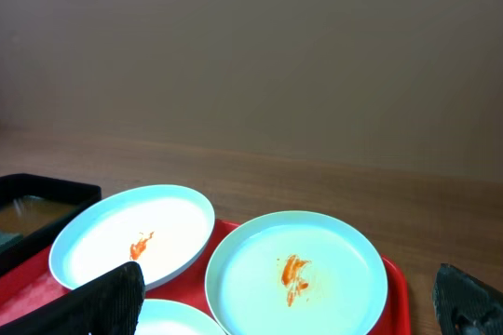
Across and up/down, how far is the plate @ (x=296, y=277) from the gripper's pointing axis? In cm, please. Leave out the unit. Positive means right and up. [0.7, -17.2]
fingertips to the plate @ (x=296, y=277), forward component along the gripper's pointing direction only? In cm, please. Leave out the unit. 17.3
